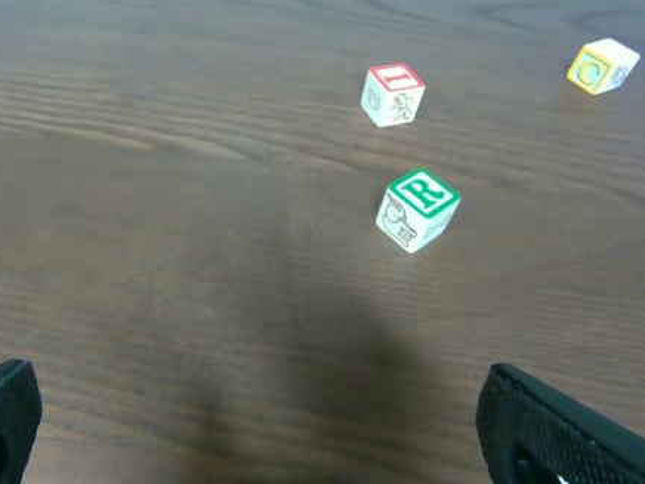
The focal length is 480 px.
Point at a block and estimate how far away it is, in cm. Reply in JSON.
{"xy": [604, 62], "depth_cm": 36.8}
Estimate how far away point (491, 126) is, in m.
0.351
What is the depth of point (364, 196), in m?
0.299
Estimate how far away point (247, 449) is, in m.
0.203
